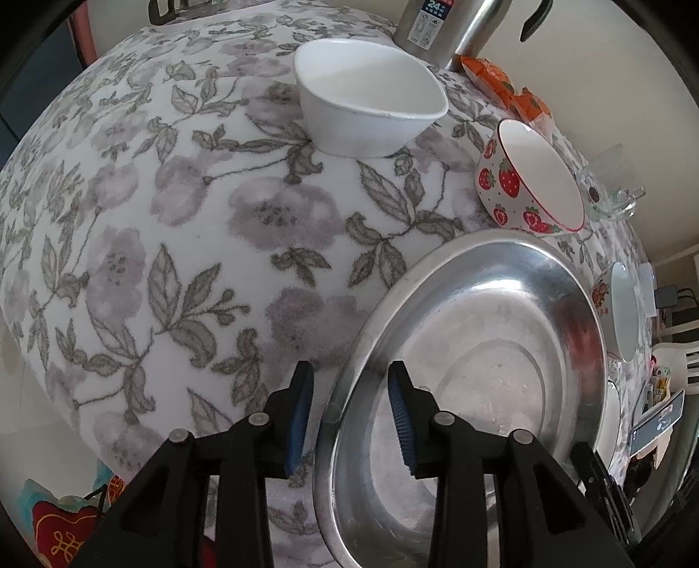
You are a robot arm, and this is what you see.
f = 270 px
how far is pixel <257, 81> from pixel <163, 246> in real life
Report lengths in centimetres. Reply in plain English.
Around 18.4 cm.
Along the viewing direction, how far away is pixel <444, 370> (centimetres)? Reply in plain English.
It's roughly 13.9 cm from the lens.
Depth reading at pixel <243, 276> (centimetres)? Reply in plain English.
Estimated at 15.4 cm.
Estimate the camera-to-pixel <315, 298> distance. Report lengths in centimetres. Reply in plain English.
It's 16.1 cm away.
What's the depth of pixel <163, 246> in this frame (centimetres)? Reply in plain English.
The depth is 14.5 cm.
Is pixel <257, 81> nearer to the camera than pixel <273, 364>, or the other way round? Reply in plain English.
Pixel <273, 364> is closest.
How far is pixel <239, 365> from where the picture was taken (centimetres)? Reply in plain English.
Maybe 14.4 cm.
